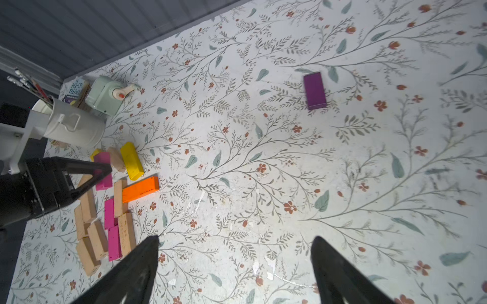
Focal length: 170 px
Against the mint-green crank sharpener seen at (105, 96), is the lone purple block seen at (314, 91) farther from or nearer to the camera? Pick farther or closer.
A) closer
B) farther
A
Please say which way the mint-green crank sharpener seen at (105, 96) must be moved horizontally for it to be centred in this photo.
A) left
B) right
B
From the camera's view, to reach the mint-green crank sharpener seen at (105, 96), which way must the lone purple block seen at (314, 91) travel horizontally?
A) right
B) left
B
